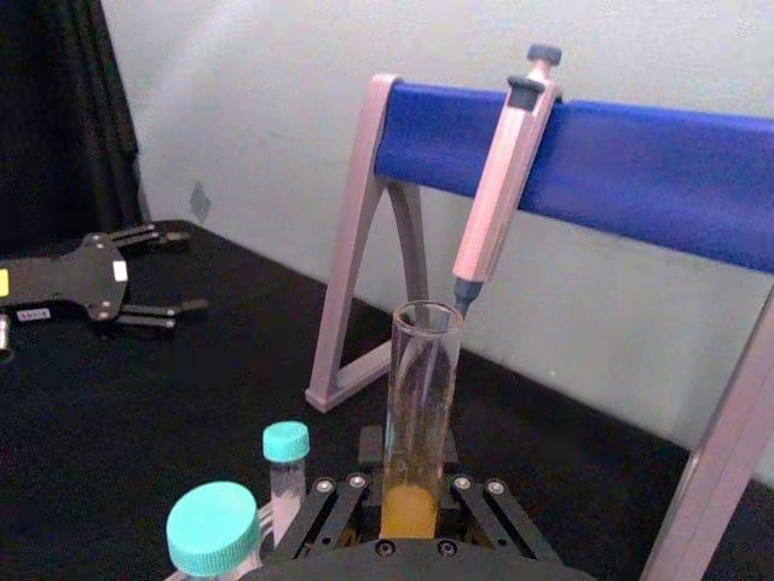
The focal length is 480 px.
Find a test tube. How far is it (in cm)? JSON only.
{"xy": [417, 374], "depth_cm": 11.3}
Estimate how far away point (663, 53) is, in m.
0.323
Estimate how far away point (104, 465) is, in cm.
35.4
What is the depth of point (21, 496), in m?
0.326
